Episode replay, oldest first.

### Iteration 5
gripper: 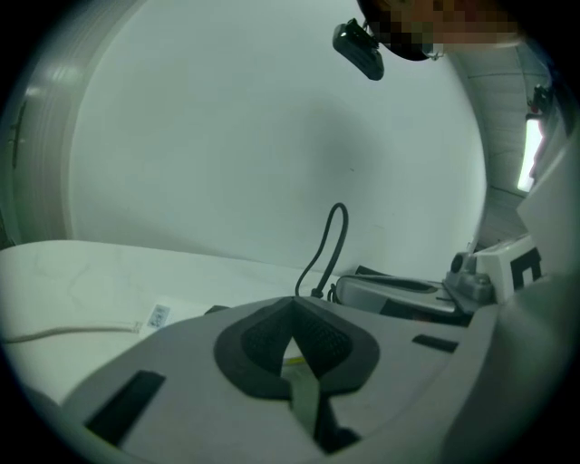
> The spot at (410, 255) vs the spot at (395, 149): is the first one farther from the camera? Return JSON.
{"result": true}
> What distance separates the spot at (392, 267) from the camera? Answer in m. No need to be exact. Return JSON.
{"result_m": 0.36}
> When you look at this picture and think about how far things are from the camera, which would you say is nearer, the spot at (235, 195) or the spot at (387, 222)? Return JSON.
{"result": "spot at (235, 195)"}
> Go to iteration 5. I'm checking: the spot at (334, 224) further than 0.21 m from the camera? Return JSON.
{"result": true}
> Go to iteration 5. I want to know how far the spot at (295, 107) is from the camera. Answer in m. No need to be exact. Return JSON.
{"result_m": 0.17}

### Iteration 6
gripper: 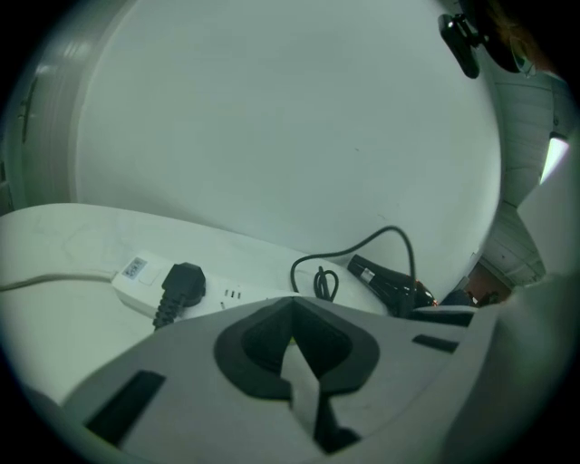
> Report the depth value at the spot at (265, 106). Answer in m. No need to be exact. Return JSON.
{"result_m": 0.16}
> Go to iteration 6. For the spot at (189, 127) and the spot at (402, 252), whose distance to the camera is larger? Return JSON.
{"result": "spot at (402, 252)"}
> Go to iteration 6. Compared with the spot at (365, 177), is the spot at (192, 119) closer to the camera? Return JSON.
{"result": true}
